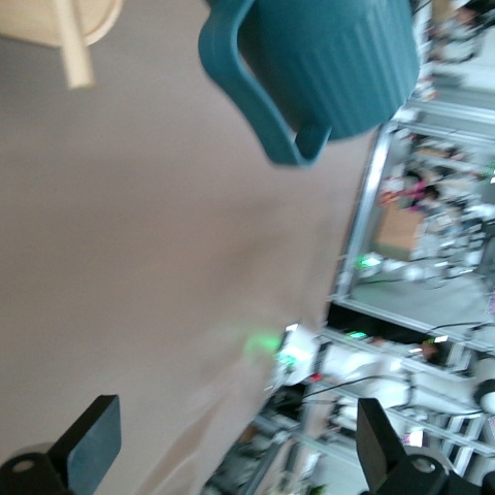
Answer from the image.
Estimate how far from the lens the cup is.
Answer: 17.5 cm or so.
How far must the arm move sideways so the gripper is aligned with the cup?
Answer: Looks like 3.4 cm to the right.
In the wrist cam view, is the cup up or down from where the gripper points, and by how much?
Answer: Should be 14.5 cm up.
